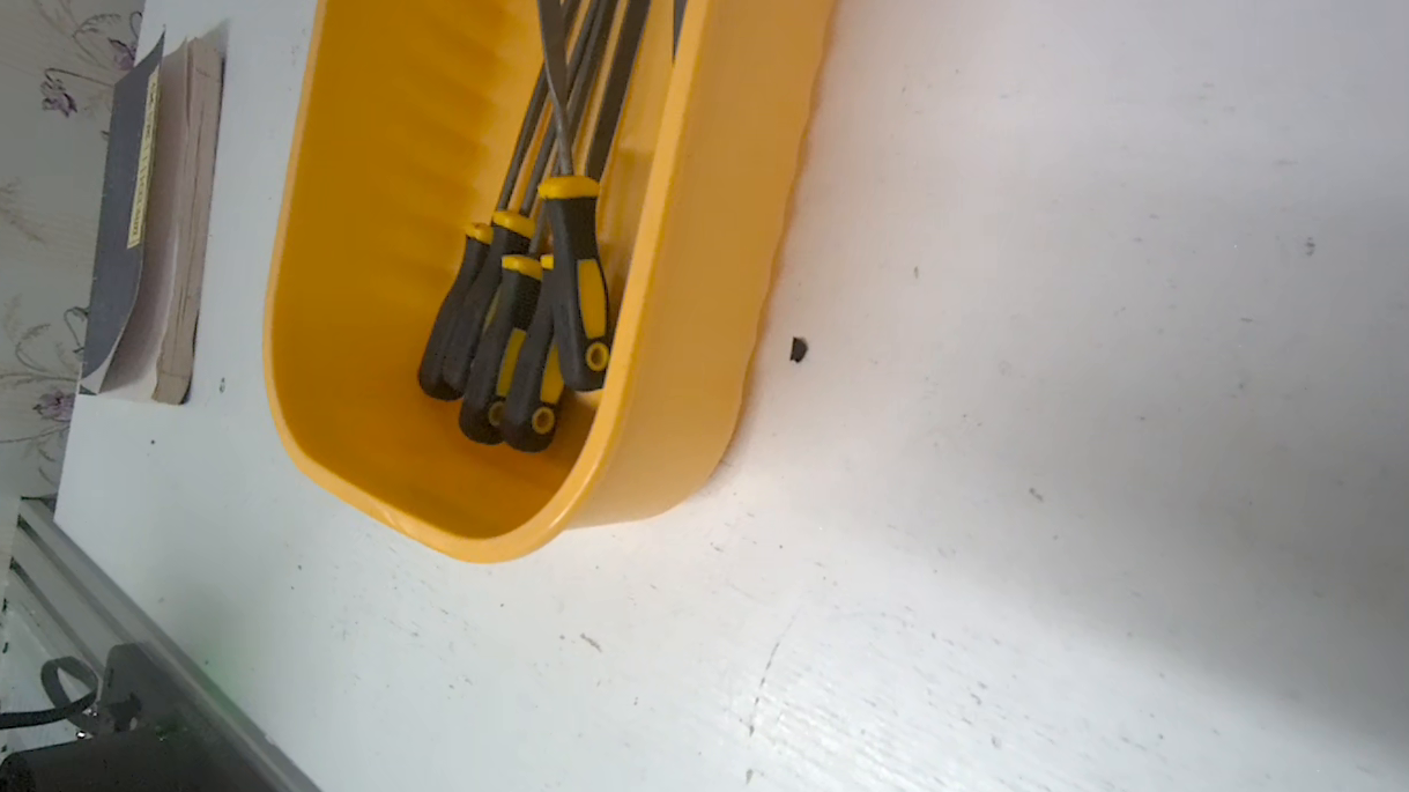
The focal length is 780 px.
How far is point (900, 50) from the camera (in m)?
0.21
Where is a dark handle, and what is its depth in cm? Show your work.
Pixel: (571, 194)
Endpoints: (566, 176), (587, 389)
Size in pixels = √((587 − 566)² + (389 − 176)²) = 214 px
Real size ≈ 6.2 cm
Depth = focal length × real size / size in pixels = 780 × 6.2 / 214 = 22.6 cm
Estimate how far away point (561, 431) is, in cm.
26.0
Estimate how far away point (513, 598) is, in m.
0.28
